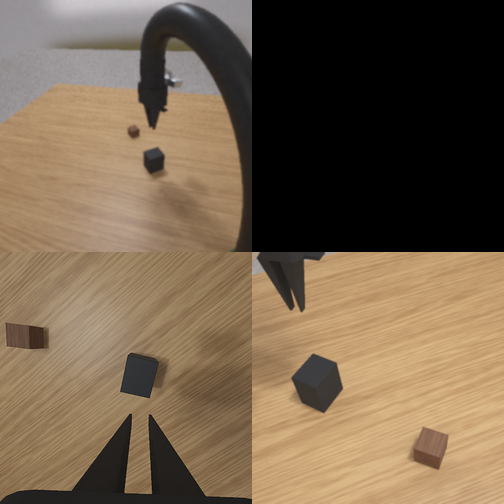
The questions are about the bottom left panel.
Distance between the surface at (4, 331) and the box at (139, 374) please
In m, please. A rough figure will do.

approximately 0.30 m

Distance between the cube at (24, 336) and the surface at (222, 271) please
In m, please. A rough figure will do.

approximately 0.38 m

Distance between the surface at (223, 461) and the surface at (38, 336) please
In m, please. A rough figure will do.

approximately 0.50 m

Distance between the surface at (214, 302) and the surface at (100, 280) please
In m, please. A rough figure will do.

approximately 0.22 m

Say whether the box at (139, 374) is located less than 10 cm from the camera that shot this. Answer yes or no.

no

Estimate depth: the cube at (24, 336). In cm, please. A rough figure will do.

approximately 30 cm

